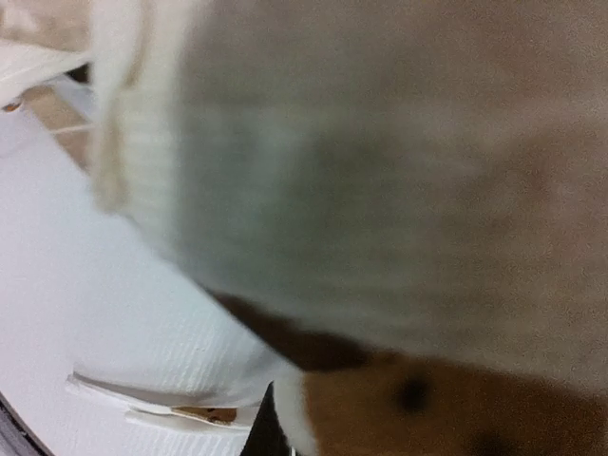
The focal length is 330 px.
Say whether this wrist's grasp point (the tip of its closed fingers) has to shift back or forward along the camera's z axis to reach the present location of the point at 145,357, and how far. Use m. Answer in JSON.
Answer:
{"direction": "forward", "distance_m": 0.052}

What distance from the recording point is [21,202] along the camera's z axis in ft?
0.631

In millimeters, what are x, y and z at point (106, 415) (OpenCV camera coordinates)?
(-104, 102, 138)

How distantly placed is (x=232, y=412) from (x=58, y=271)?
5.49 inches

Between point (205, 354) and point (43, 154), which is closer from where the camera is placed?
point (205, 354)

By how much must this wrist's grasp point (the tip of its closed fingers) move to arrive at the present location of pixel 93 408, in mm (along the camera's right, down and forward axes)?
(-114, 49, 46)

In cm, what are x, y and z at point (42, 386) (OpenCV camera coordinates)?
(-16.3, 10.0, 14.7)

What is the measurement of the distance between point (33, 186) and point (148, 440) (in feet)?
0.657

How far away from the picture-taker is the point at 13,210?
19.2cm

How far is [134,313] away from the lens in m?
0.152

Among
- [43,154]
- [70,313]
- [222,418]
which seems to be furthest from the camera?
[43,154]

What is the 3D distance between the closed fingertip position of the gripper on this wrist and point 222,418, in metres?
0.061

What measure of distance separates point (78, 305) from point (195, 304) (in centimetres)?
8.1

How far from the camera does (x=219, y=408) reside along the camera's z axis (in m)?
0.133

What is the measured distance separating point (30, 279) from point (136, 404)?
118 mm

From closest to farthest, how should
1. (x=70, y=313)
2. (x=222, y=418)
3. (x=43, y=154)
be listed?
(x=222, y=418)
(x=70, y=313)
(x=43, y=154)

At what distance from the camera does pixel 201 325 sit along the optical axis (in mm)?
146

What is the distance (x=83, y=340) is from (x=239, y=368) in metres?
0.098

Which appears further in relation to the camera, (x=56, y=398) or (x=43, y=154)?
(x=43, y=154)

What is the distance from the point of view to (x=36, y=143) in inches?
8.21

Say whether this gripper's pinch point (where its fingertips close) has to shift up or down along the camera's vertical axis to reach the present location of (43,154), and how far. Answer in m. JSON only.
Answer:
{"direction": "up", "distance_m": 0.112}

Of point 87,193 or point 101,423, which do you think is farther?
point 87,193

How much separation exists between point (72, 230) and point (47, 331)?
0.067 metres

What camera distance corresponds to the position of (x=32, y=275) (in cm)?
17.1

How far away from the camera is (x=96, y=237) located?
17.0cm

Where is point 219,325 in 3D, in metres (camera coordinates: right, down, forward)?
(-0.036, 0.045, 0.145)

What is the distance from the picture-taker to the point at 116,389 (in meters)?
0.142
